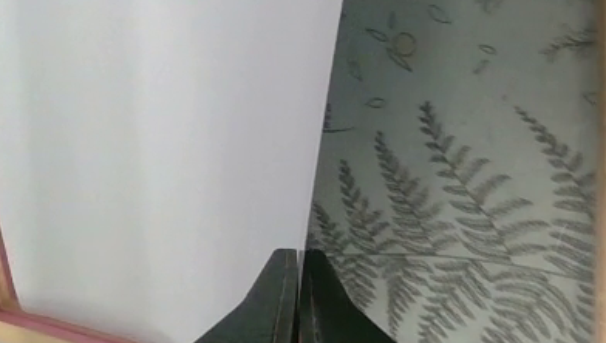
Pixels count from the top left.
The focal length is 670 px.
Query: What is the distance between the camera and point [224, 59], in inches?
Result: 9.6
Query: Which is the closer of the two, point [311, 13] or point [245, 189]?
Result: point [311, 13]
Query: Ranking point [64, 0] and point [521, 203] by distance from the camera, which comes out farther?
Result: point [64, 0]
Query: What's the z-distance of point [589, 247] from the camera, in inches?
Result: 7.5
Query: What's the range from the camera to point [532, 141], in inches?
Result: 7.5
